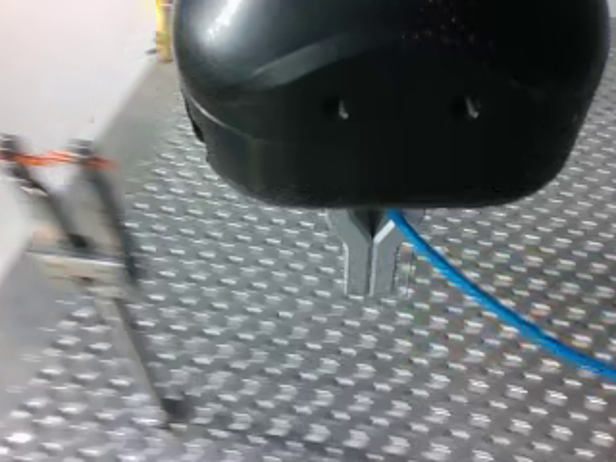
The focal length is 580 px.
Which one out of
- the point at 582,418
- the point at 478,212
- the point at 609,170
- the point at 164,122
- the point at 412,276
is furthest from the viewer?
the point at 164,122

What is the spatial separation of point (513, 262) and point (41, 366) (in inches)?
11.36

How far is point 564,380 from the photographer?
1.021 ft

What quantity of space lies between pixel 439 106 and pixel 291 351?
26.8 centimetres

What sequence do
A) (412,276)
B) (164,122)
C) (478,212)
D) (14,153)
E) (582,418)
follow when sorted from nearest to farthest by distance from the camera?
(14,153) → (582,418) → (412,276) → (478,212) → (164,122)

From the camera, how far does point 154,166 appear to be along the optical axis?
453 millimetres

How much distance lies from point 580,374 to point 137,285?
237 mm

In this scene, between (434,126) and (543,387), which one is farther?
(543,387)

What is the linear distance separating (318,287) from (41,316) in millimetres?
167

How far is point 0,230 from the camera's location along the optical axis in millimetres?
440

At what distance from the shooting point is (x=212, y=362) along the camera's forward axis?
326mm

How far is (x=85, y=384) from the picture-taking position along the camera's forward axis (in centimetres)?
31.9

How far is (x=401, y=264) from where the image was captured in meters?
0.375

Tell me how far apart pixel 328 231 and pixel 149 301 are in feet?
0.409

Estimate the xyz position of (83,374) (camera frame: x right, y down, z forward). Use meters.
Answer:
(-0.123, 0.079, 0.324)

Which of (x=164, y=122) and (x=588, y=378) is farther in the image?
(x=164, y=122)

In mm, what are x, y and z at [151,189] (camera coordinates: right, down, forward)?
(-115, -30, 435)

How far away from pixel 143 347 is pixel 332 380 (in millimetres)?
105

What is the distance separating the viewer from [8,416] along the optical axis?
307 millimetres

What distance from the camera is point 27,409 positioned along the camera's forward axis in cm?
31.0

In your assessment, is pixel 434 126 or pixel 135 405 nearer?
pixel 434 126

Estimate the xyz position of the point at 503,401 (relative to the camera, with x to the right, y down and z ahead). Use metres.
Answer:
(0.103, 0.090, 0.303)

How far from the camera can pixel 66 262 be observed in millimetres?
218
